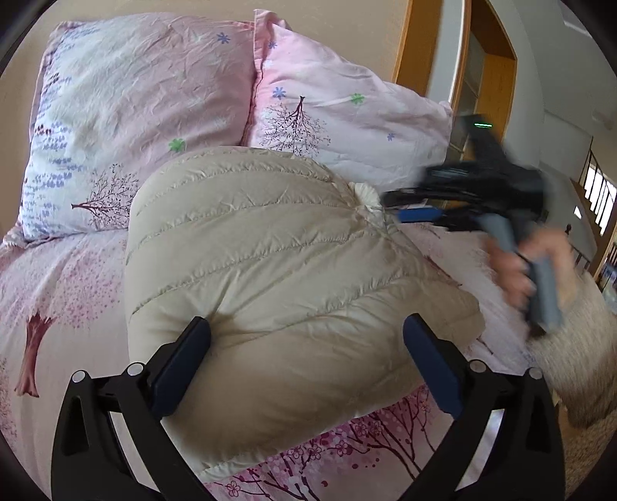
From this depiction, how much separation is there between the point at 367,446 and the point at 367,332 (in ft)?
0.32

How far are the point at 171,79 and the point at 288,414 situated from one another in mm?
375

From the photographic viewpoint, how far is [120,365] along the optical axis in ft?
0.39

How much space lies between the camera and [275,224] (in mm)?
126

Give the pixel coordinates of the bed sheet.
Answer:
(58,292)

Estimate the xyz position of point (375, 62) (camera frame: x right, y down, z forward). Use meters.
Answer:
(0.175, -0.495, 0.456)

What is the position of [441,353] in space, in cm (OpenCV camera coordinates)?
(4.9, 3.7, 7.1)

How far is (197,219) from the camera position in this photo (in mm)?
121

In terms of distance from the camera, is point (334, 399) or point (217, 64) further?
point (217, 64)

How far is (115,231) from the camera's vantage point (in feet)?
0.82

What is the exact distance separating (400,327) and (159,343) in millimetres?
109

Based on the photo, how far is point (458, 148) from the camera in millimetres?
1355

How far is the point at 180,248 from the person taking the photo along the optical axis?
0.11 meters

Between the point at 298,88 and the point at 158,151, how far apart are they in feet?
0.76

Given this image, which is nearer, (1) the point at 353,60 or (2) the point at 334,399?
(2) the point at 334,399

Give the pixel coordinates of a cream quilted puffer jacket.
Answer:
[278,278]

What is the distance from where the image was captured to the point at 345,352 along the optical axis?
9.4 cm

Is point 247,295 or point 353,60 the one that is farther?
point 353,60

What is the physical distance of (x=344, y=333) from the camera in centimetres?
9.9
